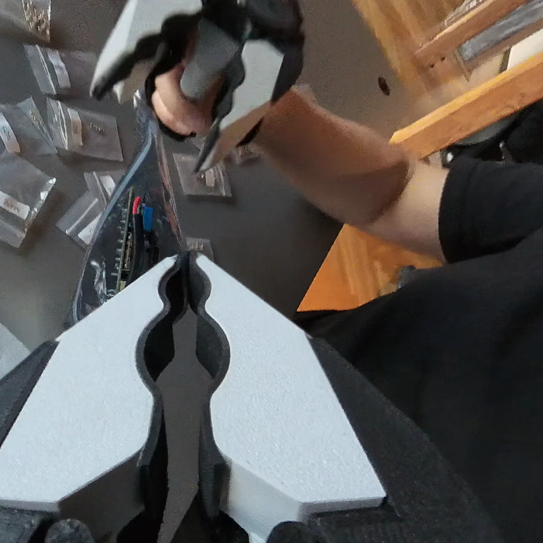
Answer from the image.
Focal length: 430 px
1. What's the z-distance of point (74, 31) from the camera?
359 mm.
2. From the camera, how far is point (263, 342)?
95 mm.
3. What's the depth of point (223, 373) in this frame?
95 mm.
